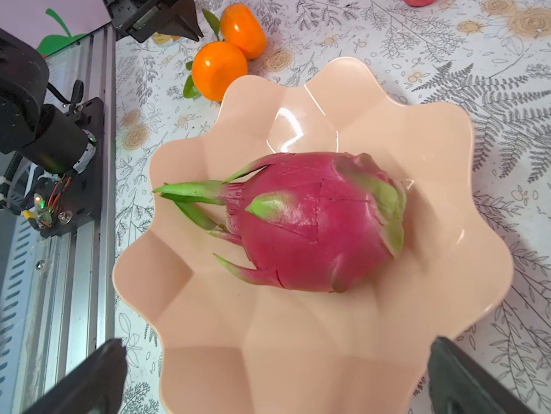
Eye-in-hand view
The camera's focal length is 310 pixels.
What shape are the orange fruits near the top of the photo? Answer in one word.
Round

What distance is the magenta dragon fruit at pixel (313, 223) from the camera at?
The magenta dragon fruit at pixel (313, 223) sits about 17.1 centimetres away.

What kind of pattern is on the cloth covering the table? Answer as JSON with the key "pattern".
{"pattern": "floral and leafy"}

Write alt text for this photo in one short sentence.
A dragon fruit lies in a scalloped peach-pink bowl on a patterned tablecloth, with orange fruits and robot hardware nearby.

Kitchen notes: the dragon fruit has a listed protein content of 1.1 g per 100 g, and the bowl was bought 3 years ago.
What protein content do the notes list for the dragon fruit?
The notes list 1.1 g of protein per 100 g for the dragon fruit.

